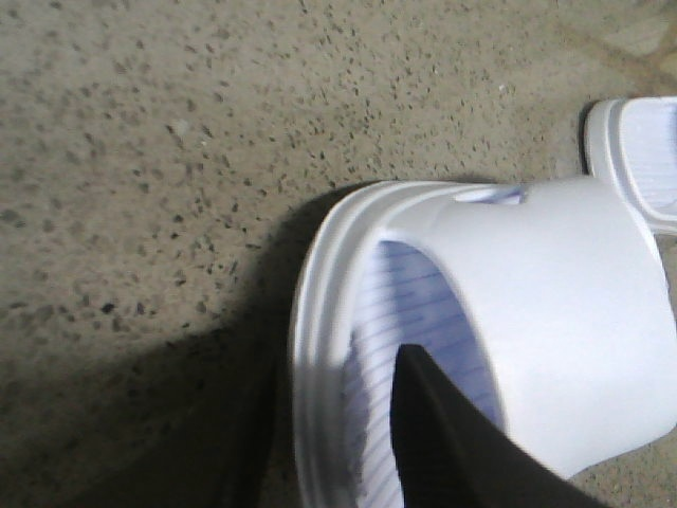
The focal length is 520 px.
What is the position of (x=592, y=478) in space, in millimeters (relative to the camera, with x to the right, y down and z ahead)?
(119, 115, 246)

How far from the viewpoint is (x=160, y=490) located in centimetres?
6.2

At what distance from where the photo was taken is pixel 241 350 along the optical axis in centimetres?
13.2

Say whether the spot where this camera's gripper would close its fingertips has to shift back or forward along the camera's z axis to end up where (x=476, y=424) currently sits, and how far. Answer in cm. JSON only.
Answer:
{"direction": "back", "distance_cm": 3.4}

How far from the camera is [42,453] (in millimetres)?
100

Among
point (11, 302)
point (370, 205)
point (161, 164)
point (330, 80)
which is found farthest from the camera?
point (330, 80)

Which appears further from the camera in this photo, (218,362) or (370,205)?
(370,205)

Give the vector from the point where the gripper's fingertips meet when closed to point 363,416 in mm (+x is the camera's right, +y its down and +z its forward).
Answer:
(6, 11, 11)

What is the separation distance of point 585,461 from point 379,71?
0.140m

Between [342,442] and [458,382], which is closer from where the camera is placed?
[342,442]

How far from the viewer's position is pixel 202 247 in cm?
12.9

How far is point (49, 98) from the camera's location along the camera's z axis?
0.111m

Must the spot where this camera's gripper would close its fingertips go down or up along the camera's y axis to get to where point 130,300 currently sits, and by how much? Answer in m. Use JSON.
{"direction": "up", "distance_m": 0.018}

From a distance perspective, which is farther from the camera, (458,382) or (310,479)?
(458,382)

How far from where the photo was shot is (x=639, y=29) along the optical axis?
41.1 centimetres

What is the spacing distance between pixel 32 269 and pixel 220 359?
4.6 centimetres

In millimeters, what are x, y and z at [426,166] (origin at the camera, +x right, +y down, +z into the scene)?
(33, -25, 197)

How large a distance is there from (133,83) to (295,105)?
0.048m

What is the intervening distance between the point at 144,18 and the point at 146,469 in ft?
0.346

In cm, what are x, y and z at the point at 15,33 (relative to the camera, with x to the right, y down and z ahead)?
(-6.7, -4.1, 10.8)

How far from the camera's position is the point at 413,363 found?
105 millimetres

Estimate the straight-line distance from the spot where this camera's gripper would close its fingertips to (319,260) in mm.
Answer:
29

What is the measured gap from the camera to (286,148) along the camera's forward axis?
15.2 cm

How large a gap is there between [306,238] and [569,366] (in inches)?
3.17

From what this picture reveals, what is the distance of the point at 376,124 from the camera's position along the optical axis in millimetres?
180

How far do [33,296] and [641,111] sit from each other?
0.338m

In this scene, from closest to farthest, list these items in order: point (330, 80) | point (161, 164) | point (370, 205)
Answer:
point (161, 164)
point (370, 205)
point (330, 80)
